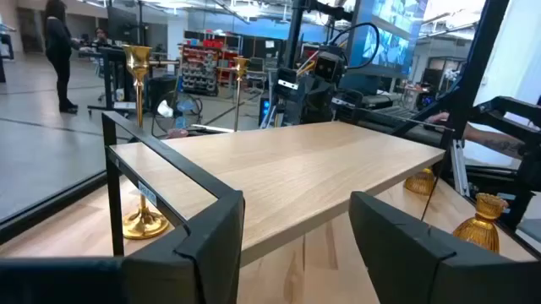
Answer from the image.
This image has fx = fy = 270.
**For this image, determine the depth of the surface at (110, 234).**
0.311 metres.

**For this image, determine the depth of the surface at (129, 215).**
0.355 metres.

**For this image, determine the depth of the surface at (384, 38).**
1.001 metres.

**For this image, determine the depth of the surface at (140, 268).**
0.039 metres.

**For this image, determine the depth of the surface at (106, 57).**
3.146 metres.

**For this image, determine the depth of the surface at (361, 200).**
0.095 metres.

